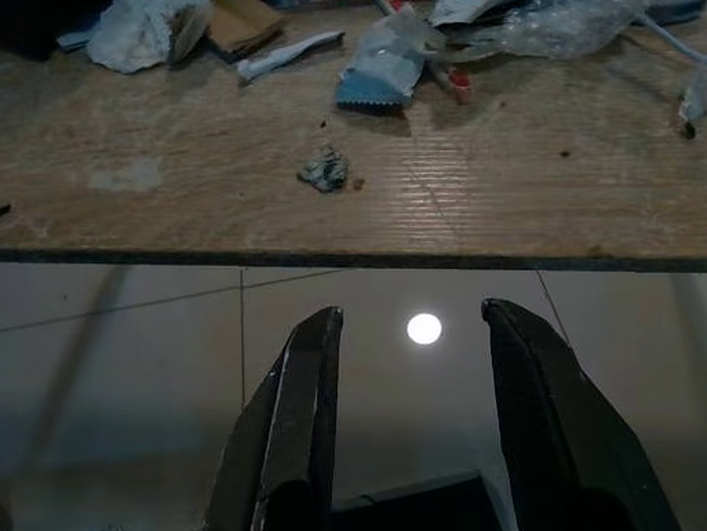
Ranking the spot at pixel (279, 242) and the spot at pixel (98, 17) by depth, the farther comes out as the spot at pixel (98, 17).
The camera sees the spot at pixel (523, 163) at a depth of 9.4 in.
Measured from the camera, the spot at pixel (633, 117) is 9.7 in away.
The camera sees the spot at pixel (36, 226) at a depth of 9.6 in.
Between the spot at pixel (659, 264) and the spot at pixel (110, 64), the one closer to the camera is the spot at pixel (659, 264).
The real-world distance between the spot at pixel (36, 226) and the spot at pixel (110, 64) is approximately 4.5 in.
